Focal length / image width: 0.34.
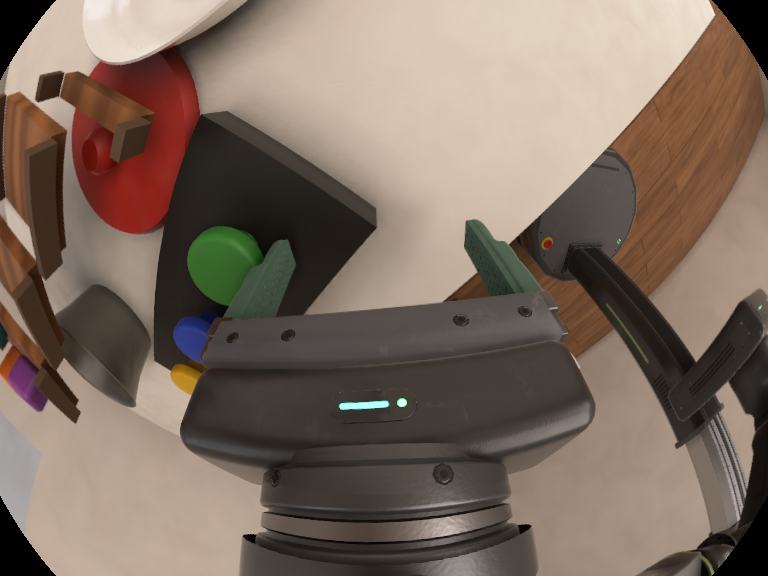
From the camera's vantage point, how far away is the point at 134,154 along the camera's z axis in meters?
0.09

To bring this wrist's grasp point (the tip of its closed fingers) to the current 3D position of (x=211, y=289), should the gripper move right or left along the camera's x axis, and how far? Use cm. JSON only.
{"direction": "left", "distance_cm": 11.0}

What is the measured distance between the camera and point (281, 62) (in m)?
0.12

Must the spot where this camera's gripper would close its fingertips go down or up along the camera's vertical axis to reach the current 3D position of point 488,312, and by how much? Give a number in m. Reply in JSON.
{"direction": "down", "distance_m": 0.036}

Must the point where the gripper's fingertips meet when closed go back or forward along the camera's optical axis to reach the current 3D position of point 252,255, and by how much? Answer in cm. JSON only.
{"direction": "back", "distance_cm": 2.2}

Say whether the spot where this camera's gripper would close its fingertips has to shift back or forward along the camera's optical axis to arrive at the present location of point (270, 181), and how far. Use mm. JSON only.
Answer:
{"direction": "back", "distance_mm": 18}

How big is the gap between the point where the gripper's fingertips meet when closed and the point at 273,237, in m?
0.07

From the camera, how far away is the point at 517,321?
0.225 feet

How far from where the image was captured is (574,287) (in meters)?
1.23

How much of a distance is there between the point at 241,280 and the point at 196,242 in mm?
38

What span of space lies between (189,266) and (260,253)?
0.169 ft

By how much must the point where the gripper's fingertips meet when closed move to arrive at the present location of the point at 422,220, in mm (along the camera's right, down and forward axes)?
(35, -24, 40)

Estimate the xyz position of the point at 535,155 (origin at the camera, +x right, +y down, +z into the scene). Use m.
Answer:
(0.119, -0.104, 0.165)

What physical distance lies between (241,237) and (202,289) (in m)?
0.05

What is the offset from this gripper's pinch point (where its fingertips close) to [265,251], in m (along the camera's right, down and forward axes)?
(-0.080, 0.003, 0.012)

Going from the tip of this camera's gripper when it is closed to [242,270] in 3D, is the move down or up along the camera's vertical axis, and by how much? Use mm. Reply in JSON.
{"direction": "down", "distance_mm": 18}

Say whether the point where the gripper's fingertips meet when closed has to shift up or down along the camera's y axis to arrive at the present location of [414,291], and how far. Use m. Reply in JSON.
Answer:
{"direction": "down", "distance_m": 0.032}

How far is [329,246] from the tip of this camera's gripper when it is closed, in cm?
3.5

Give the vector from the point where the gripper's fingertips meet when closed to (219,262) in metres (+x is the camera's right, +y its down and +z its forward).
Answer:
(-0.095, 0.014, -0.025)

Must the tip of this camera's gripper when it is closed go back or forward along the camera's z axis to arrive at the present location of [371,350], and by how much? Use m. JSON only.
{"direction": "back", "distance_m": 0.094}
